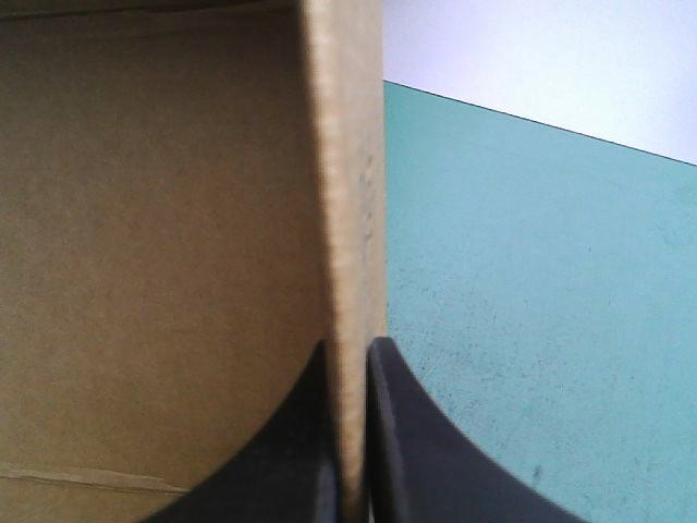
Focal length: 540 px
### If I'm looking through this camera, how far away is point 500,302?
0.507 meters

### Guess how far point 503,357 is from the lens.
0.482 meters

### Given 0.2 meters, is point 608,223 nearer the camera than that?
No

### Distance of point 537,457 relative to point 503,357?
0.083 meters

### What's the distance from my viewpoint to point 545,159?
0.586 meters

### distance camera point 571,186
0.569 meters

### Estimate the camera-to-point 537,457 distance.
0.444 meters

